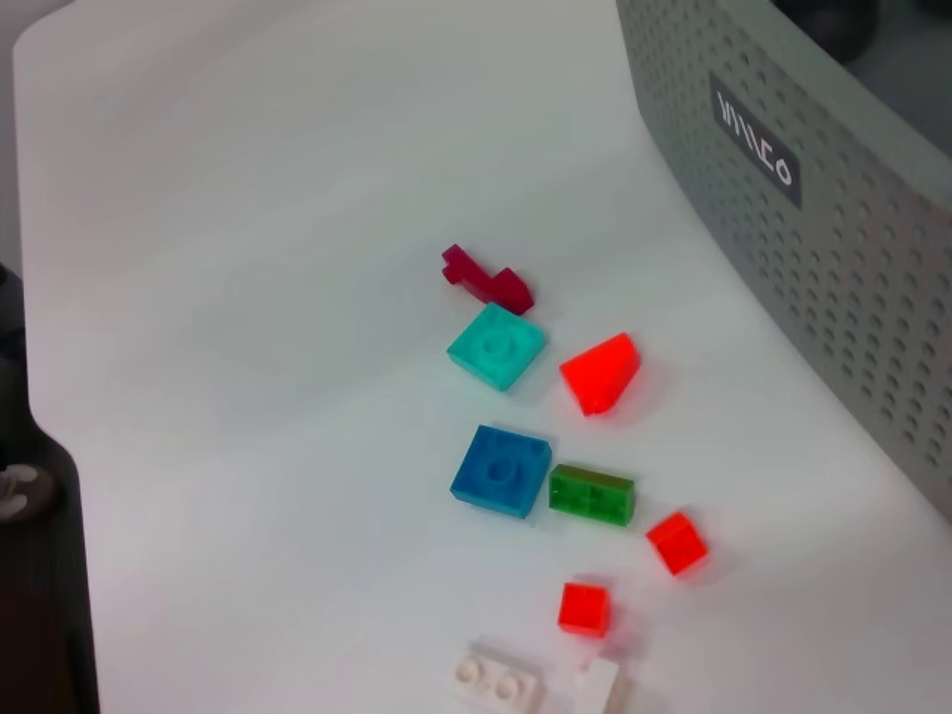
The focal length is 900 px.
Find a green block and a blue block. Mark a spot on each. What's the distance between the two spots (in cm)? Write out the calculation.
Green block: at (580, 491), depth ≈ 34.6 cm
Blue block: at (503, 469), depth ≈ 36.1 cm
Difference in the image plane ≈ 3.0 cm
Depth difference = 36.1 - 34.6 = 1.5 cm
Distance = √(difference in the image plane² + depth difference²) = √(3.0² + 1.5²) = 3.4 cm
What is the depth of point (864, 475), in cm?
32.8
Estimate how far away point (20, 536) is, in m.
1.46
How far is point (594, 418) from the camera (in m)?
0.37
